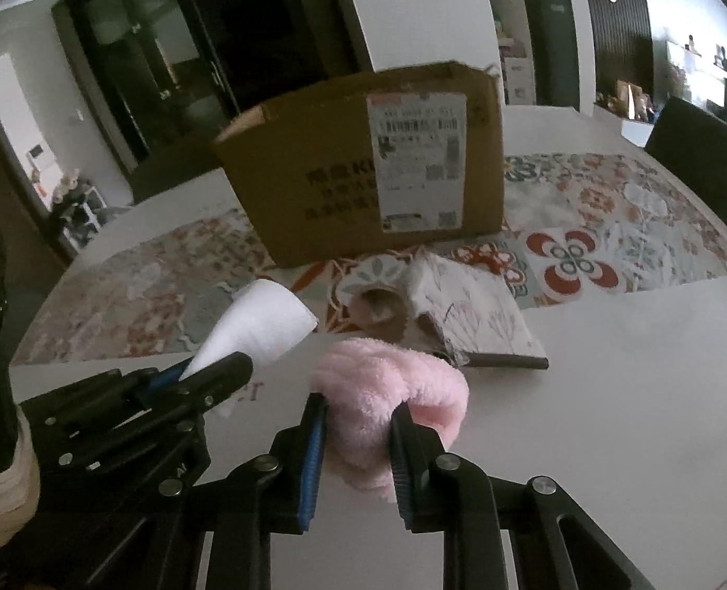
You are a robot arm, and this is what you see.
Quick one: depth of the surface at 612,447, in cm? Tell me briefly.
Somewhere near 13.7 cm.
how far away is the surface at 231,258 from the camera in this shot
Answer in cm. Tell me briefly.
Somewhere near 37.9 cm.
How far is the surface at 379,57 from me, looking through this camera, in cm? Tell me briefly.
Estimated at 115.1 cm.
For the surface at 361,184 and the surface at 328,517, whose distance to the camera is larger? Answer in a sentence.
I think the surface at 361,184.
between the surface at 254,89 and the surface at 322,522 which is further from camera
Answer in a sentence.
It would be the surface at 254,89.
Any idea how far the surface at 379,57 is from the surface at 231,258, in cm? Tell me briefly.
Just about 130.2 cm.
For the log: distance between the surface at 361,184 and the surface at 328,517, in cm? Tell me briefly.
24.6 cm or so.
